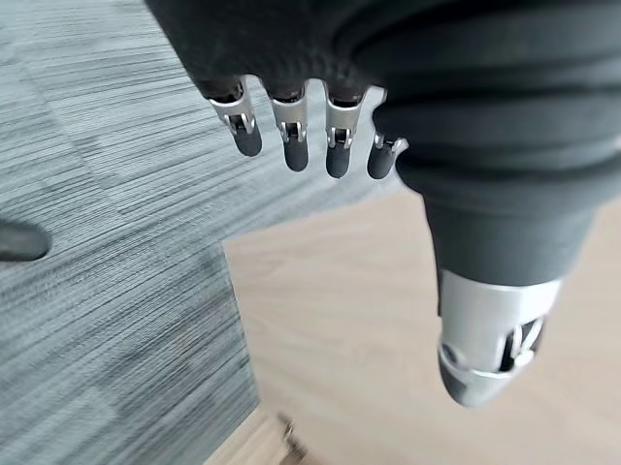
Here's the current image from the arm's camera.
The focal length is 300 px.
> Give the depth of the spot at (175, 180) relative to the camera.
A) 1041mm
B) 681mm
B
> I'd like the distance from the camera to the spot at (126, 77).
A) 112mm
B) 649mm
C) 361mm
D) 201mm
B
> Is it the spot at (101, 46) or the spot at (61, 273) that's closer to the camera?
A) the spot at (61, 273)
B) the spot at (101, 46)
A
> Is the spot at (55, 397) farther from the camera than the spot at (487, 313)?
A) No
B) Yes
B
